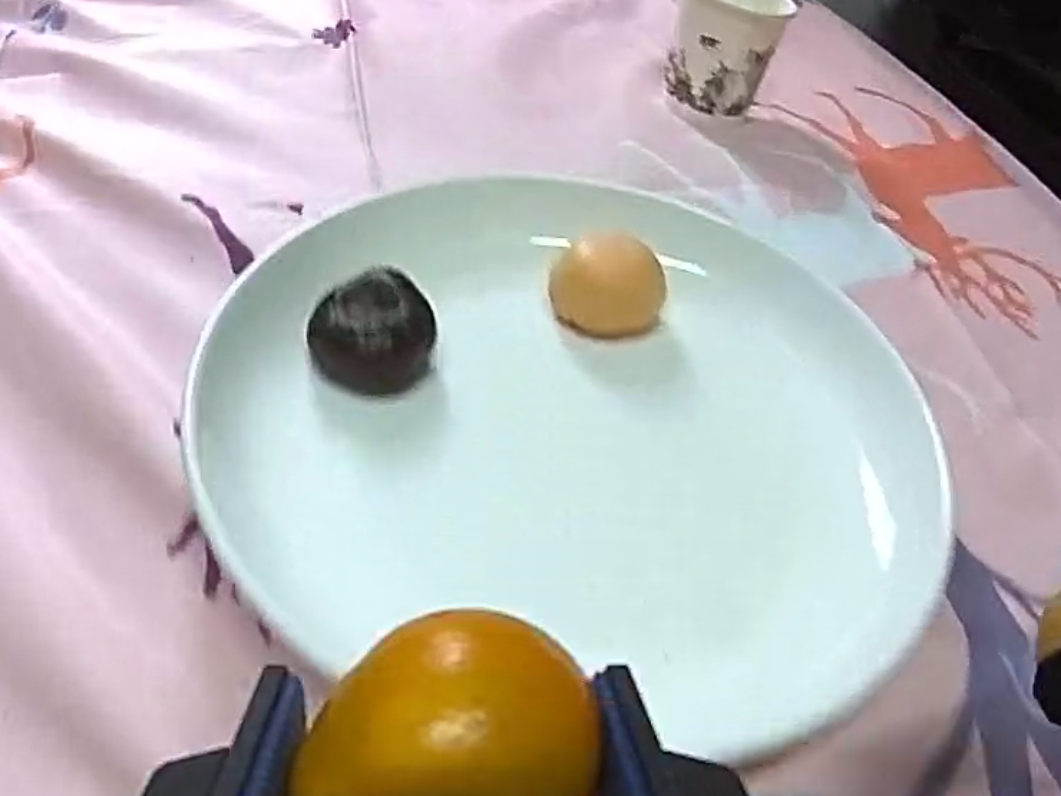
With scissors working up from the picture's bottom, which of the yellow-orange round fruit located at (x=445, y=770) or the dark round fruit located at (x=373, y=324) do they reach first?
the yellow-orange round fruit
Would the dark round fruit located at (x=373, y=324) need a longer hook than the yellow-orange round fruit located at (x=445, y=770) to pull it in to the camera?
yes
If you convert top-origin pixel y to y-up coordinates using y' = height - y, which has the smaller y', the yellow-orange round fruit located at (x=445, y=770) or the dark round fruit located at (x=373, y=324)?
the yellow-orange round fruit
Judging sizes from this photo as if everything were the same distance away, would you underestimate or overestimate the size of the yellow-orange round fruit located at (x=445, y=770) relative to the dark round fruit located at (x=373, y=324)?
overestimate
